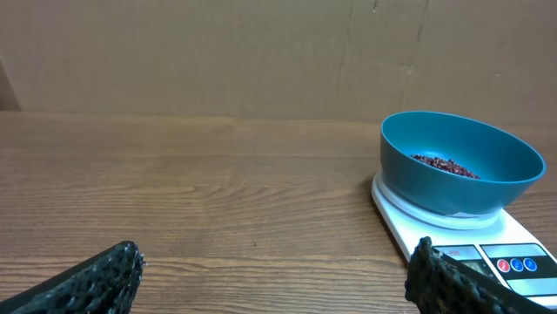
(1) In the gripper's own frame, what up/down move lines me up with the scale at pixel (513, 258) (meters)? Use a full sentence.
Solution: The up/down offset of the scale at pixel (513, 258) from the tool axis, in the gripper frame, is 0.145 m down.
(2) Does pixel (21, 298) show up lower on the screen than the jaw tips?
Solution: Yes.
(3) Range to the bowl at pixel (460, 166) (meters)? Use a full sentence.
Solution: The camera is separated from the bowl at pixel (460, 166) by 0.385 m.
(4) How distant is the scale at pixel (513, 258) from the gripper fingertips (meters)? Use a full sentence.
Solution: The scale at pixel (513, 258) lies roughly 0.314 m from the fingertips.
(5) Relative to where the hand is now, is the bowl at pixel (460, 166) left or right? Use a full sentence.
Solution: Horizontally, the bowl at pixel (460, 166) is offset from the gripper to the right.
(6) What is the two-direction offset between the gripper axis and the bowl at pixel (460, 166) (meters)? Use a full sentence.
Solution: To line the gripper up with the bowl at pixel (460, 166) in its own frame, it should move 0.249 m right and 0.107 m down.
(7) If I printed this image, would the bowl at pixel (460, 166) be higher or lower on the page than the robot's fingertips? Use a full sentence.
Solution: The bowl at pixel (460, 166) is higher in the image.
